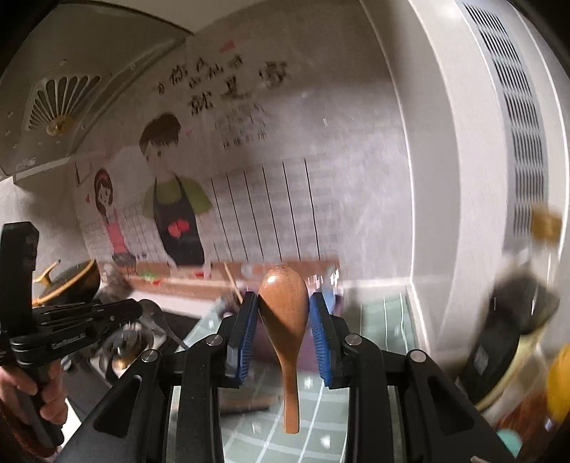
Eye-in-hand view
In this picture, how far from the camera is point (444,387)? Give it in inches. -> roughly 1.8 in
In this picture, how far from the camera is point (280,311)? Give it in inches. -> roughly 4.6 in
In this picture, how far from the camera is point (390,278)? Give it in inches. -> roughly 15.5 in
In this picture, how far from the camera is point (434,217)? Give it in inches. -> roughly 9.1 in
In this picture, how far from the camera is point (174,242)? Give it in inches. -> roughly 21.3 in
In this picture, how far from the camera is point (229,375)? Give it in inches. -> roughly 2.6 in
